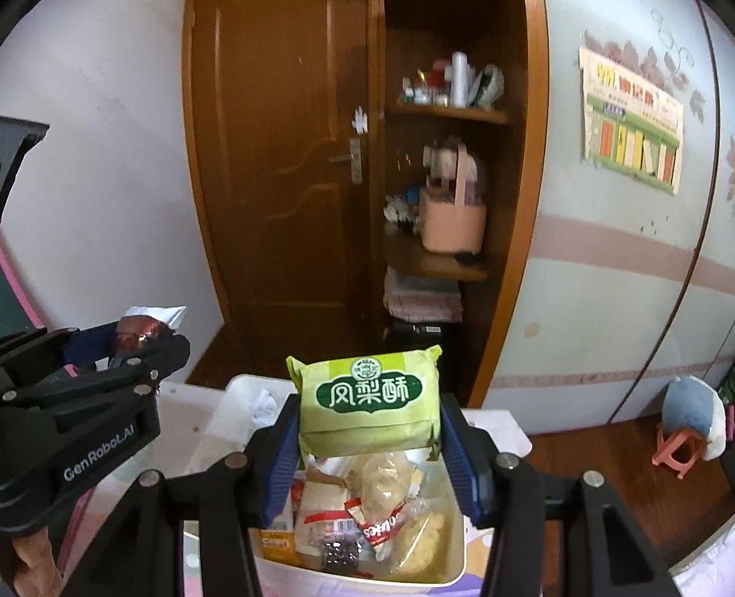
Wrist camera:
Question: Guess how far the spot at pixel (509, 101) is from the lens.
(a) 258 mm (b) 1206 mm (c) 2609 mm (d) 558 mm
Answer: d

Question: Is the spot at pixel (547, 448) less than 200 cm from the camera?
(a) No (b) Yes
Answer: b

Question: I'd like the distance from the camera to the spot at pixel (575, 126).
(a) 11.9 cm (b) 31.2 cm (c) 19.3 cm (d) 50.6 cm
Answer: d

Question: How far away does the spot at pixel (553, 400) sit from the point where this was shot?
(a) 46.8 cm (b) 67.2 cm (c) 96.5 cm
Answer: c

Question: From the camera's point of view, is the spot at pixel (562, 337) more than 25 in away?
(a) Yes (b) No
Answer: a

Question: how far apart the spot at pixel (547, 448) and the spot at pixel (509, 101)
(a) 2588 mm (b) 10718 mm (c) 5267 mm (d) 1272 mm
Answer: d

